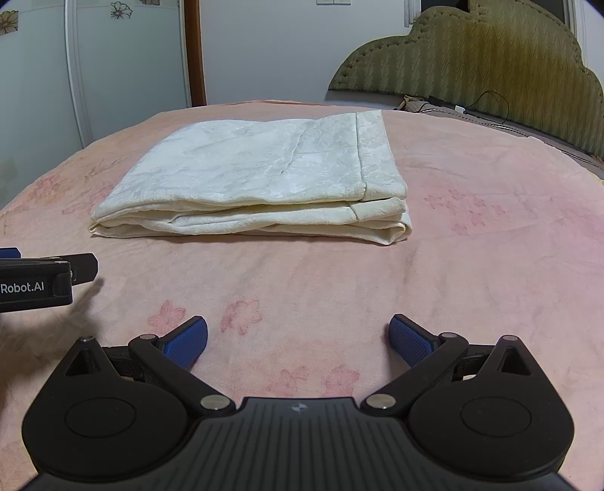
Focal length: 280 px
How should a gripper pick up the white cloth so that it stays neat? Grip all its layers together, gently
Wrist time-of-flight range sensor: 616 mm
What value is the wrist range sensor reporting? 616 mm
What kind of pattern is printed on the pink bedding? Pinkish-red flowers
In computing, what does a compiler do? It translates source code written by a programmer into a lower-level form, such as machine code.
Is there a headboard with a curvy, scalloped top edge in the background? Yes, there is
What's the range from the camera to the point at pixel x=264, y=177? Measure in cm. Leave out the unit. 25.0
